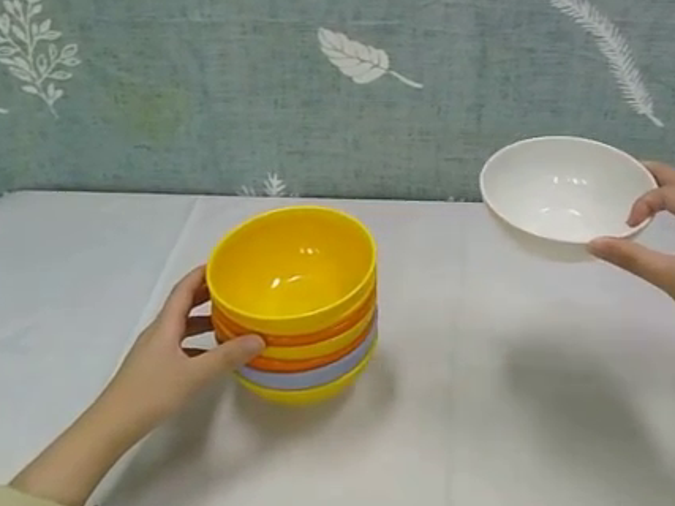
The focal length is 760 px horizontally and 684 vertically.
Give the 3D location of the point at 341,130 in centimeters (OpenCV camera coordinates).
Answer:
(0.4, -13.4, 74.8)

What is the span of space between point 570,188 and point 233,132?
38.2 cm

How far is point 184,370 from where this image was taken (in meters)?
0.490

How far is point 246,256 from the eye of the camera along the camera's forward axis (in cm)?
53.7

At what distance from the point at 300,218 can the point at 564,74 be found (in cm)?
31.0

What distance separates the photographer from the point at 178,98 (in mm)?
743

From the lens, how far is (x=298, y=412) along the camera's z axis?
0.593m

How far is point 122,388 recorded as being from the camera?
0.484 m

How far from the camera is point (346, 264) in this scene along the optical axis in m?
0.538

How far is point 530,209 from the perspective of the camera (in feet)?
1.600

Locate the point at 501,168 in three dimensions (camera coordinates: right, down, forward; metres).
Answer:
(0.108, -0.061, 0.493)

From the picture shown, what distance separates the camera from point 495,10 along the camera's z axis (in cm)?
63.7

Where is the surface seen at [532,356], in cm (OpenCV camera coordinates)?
(15.3, 9.0, 60.6)

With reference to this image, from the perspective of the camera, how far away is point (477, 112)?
2.328 ft

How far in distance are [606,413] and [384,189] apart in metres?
0.331
